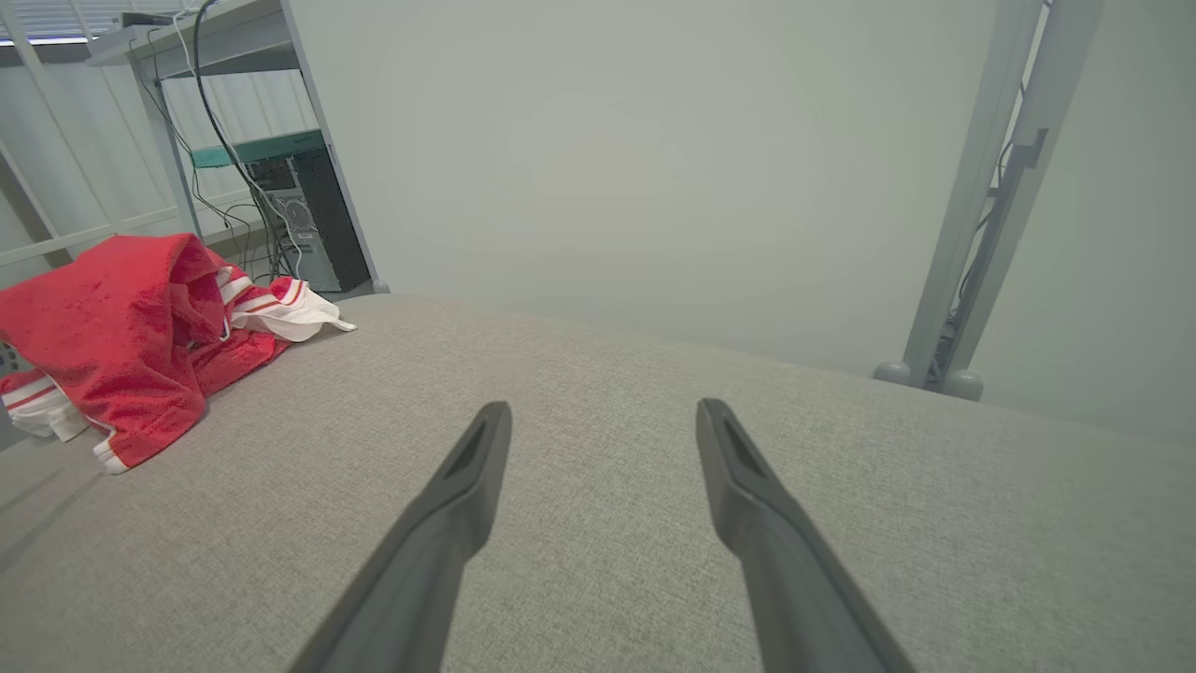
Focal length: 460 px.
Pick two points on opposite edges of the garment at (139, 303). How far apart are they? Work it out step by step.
Real size ≈ 14.0 cm
Edge pixels: (101, 243), (204, 406)
Size in pixels = √((204 − 101)² + (406 − 243)²) = 193 px
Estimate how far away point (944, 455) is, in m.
0.248
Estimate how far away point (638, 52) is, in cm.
53.2
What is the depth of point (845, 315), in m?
0.569
